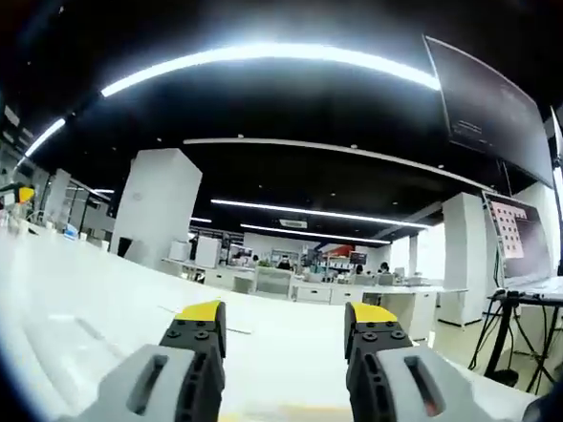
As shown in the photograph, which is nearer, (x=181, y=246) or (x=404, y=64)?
(x=404, y=64)

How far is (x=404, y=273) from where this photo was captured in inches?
179.48

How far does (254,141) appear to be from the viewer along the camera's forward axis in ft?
9.017

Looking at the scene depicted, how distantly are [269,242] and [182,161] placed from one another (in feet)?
9.300

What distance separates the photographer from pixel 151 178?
2951 millimetres

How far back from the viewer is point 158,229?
2781mm

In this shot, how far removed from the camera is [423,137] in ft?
6.869

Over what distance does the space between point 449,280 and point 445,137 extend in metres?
2.771

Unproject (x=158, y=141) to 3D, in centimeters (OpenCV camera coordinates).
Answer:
(-220.6, -125.4, 297.0)

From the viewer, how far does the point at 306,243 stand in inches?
195.32

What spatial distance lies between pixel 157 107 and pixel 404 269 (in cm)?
655.4

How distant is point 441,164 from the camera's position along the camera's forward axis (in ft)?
8.068

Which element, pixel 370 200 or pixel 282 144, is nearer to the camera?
pixel 282 144

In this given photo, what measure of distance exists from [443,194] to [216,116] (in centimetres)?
446.5

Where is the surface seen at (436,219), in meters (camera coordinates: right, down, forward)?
(4.157, 0.183, 4.260)

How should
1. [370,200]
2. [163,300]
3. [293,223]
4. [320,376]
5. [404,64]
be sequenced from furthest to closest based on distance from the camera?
1. [293,223]
2. [370,200]
3. [404,64]
4. [163,300]
5. [320,376]

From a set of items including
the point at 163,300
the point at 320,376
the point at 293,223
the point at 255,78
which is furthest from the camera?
the point at 293,223

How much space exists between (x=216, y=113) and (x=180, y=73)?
78.0cm

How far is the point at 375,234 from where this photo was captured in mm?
4910

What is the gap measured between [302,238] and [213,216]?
241.0 cm

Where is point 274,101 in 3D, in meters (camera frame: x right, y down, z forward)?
(-0.084, -1.285, 2.121)

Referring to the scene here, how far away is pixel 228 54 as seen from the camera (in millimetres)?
1401

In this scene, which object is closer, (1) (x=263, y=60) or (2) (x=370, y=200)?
(1) (x=263, y=60)
